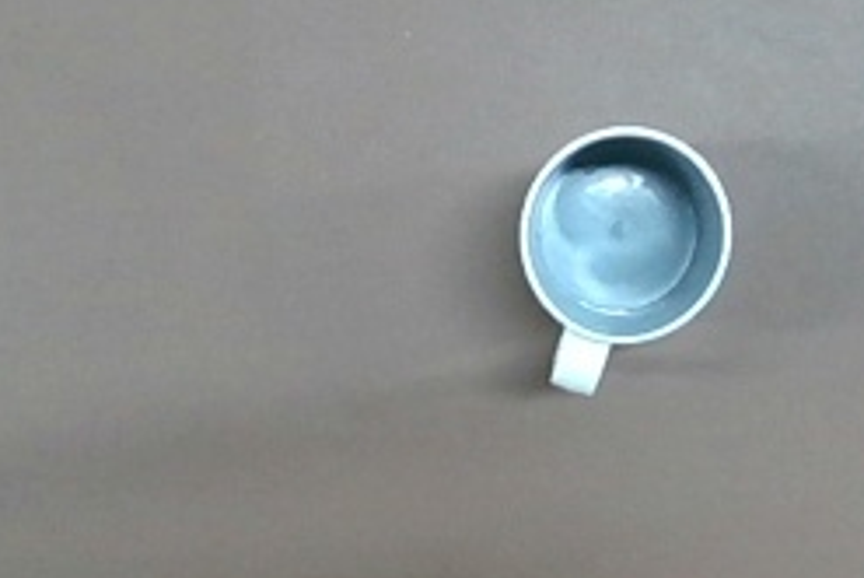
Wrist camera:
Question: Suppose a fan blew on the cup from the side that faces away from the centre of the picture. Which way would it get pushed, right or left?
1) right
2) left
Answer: 2

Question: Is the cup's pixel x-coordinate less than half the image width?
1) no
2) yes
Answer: 1

